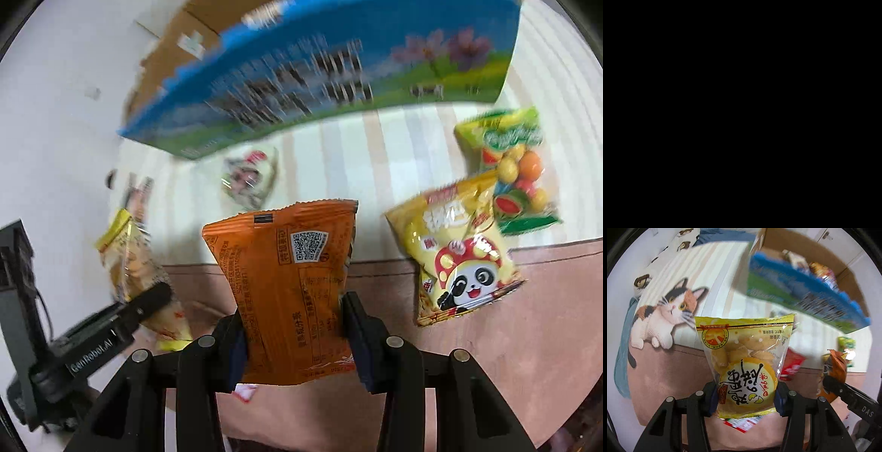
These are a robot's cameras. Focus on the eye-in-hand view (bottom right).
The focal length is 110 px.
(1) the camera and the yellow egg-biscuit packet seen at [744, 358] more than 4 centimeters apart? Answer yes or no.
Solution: yes
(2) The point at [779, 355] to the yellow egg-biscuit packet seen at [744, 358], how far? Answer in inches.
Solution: 1.2
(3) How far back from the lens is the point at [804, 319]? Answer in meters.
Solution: 0.239
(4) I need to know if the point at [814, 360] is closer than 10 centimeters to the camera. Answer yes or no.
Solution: no
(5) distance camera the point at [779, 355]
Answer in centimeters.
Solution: 9.1
